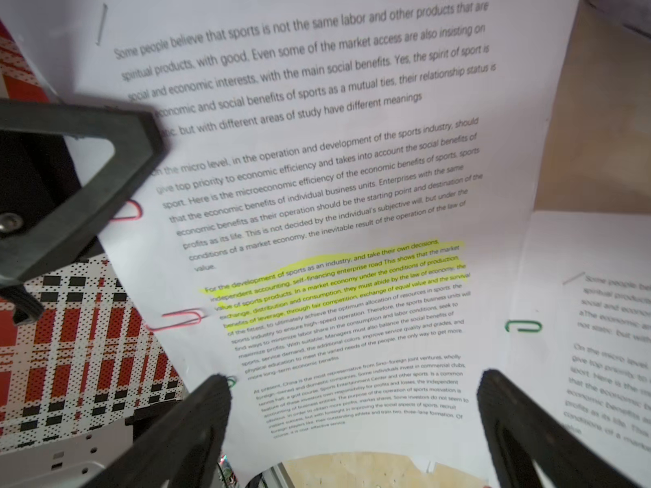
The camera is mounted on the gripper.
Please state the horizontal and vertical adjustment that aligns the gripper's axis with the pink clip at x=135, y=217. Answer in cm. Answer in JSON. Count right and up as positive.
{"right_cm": -9.5, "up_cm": 4.3}
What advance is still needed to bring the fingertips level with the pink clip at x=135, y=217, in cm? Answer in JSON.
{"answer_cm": 4.7}
